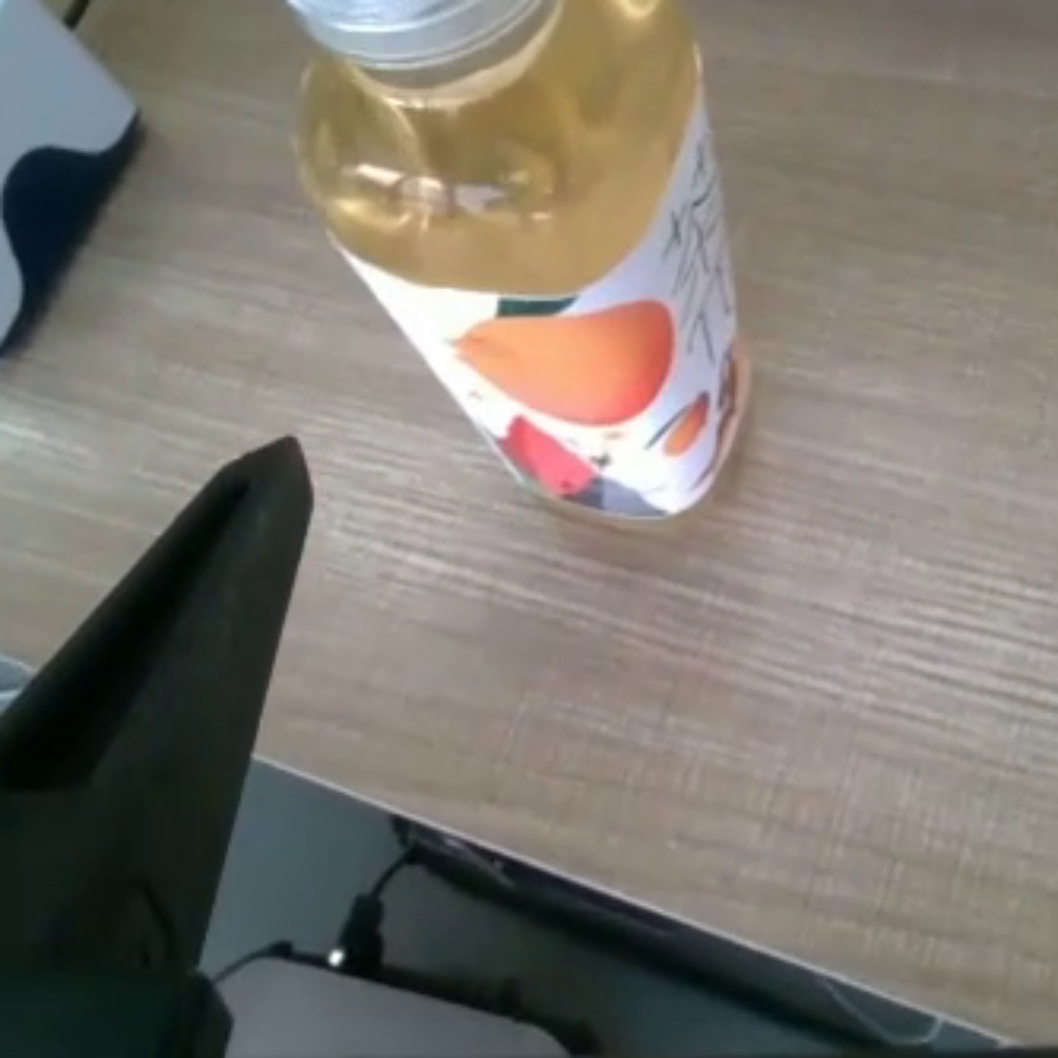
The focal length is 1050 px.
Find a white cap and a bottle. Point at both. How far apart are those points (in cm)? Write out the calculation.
White cap: pixel (400, 11), depth: about 12.9 cm
Bottle: pixel (508, 147), depth: about 14.7 cm
Difference across the image: about 1.5 cm
Depth difference = 14.7 - 12.9 = 1.8 cm
Straight-line distance = sqrt(difference across the image^2 + depth difference^2) = sqrt(1.5^2 + 1.8^2) = 2.3 cm
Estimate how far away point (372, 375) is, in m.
0.316
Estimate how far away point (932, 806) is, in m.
0.242
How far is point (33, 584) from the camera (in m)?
0.309
